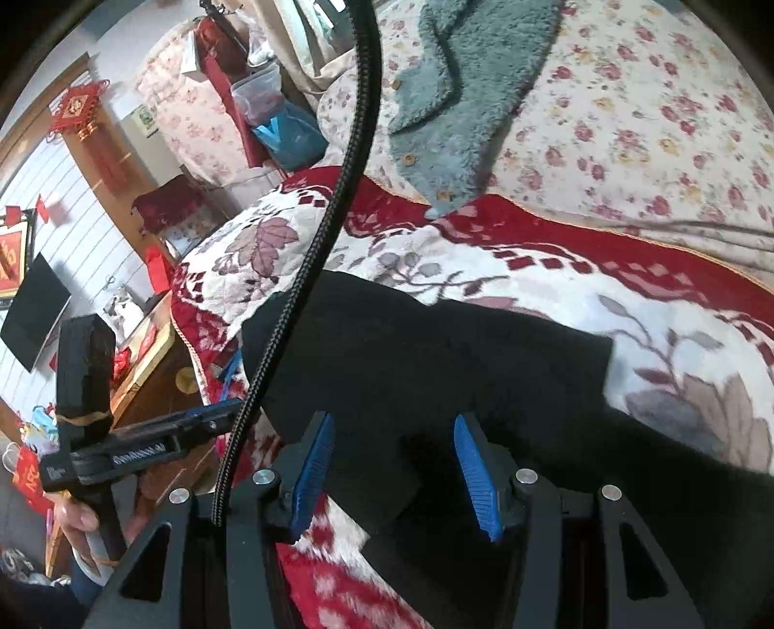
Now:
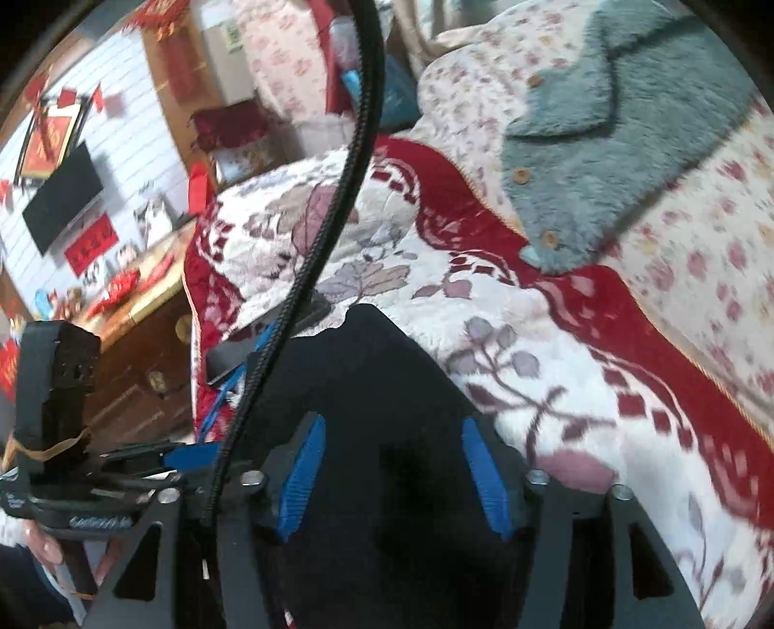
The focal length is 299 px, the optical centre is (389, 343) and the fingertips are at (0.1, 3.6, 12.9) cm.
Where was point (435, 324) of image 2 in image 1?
[359, 269]
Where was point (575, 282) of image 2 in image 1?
[460, 211]
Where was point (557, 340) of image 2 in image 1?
[453, 250]
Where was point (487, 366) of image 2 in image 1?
[403, 279]
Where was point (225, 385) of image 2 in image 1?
[229, 373]
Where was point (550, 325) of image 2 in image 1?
[446, 243]
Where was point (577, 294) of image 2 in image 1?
[463, 218]
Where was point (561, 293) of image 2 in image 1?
[449, 221]
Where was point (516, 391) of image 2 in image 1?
[424, 283]
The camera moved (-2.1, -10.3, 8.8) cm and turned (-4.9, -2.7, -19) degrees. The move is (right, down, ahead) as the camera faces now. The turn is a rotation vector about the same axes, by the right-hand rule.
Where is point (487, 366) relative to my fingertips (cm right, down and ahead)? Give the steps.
In image 1: (403, 279)
Lens distortion: small
Without the rotation = (403, 279) rotated by (4.9, 2.7, 19) degrees = (442, 262)
Disparity in y = 262 - 366 = -104 px
Pixels from centre = 262 - 343 = -81 px
Depth = (focal length × move down - pixels from centre × move ahead) / disparity = (299 × (-10.3) - (-81) × 8.8) / (-104) = (-3079.7 - (-712.8)) / (-104) = -2366.9 / (-104) = 22.8 cm
Right of the camera ≈ 7.8 cm
Down from the camera ≈ 1.9 cm
From the fingertips = (right, down, depth) - fingertips = (7.8, 1.9, 22.8) - (0.1, 3.6, 12.9) = (7.7, -1.7, 9.9) cm
Between the fingers? no
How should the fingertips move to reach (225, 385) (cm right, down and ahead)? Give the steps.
In image 1: (229, 373)
Lens distortion: too large to triangulate
Estimated depth ≈ 27.4 cm
Right of the camera ≈ -16.9 cm
Down from the camera ≈ 4.3 cm
From the fingertips = (right, down, depth) - fingertips = (-16.9, 4.3, 27.4) - (0.1, 3.6, 12.9) = (-17.0, 0.7, 14.5) cm
Between the fingers? no
